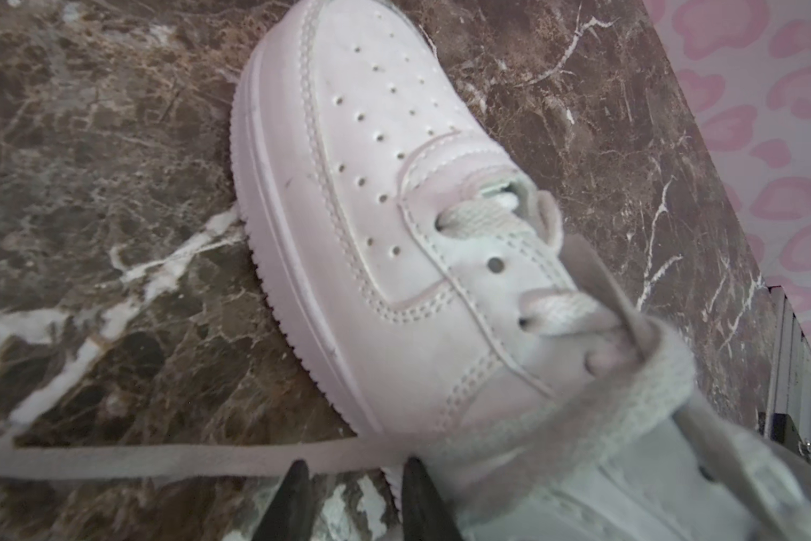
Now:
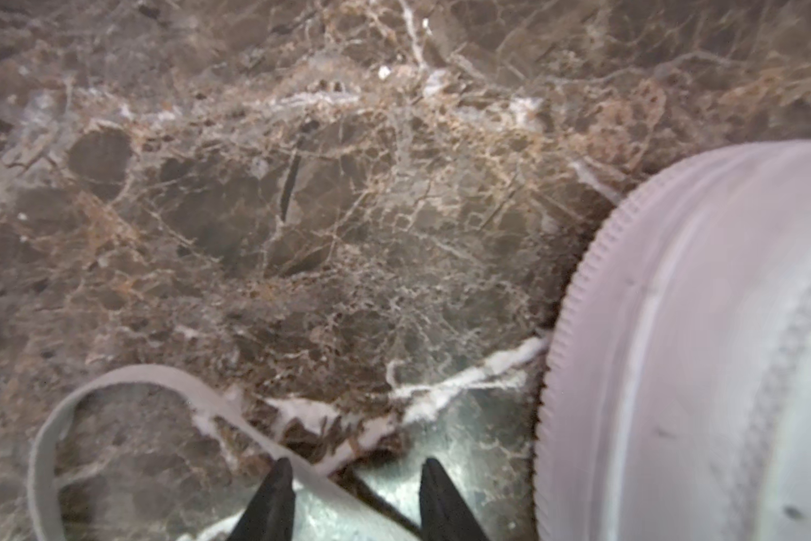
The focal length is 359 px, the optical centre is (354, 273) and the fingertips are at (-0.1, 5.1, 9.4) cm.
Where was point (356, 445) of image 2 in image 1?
[101, 339]
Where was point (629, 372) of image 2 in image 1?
[263, 166]
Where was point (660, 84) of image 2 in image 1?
[259, 19]
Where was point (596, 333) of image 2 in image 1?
[244, 161]
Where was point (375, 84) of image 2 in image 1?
[6, 10]
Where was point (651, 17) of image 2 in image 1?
out of view
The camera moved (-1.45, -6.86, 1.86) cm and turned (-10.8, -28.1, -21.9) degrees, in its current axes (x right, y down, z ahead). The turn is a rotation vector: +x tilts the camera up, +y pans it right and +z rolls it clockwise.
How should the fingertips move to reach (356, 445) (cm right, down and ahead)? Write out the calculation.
Match in image 1: (101, 339)
Lens distortion: small
Without the rotation = (101, 339) rotated by (10.8, 28.1, 21.9) degrees = (313, 214)
Parallax in y = 214 − 445 = -231 px
Pixels from centre = 214 − 273 = -59 px
Depth = (focal length × move down − pixels from centre × move ahead) ÷ parallax = (359 × (-6.86) − (-59) × 1.86) ÷ (-231) = (-2462.74 − (-109.74)) ÷ (-231) = -2353 ÷ (-231) = 10.2 cm
Right of the camera ≈ 0.1 cm
Down from the camera ≈ 4.6 cm
From the fingertips = (right, down, depth) − fingertips = (0.1, 4.6, 10.2) − (-0.1, 5.1, 9.4) = (0.2, -0.5, 0.8) cm
Between the fingers? maybe
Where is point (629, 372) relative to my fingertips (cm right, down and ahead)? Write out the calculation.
Match in image 1: (263, 166)
Lens distortion: small
Without the rotation = (263, 166) rotated by (10.8, 28.1, 21.9) degrees = (506, 89)
Parallax in y = 89 − 372 = -283 px
Pixels from centre = 89 − 273 = -184 px
Depth = (focal length × move down − pixels from centre × move ahead) ÷ parallax = (359 × (-6.86) − (-184) × 1.86) ÷ (-283) = (-2462.74 − (-342.24)) ÷ (-283) = -2120.5 ÷ (-283) = 7.5 cm
Right of the camera ≈ 5.8 cm
Down from the camera ≈ 1.9 cm
From the fingertips = (right, down, depth) − fingertips = (5.8, 1.9, 7.5) − (-0.1, 5.1, 9.4) = (5.9, -3.2, -1.9) cm
Between the fingers? no
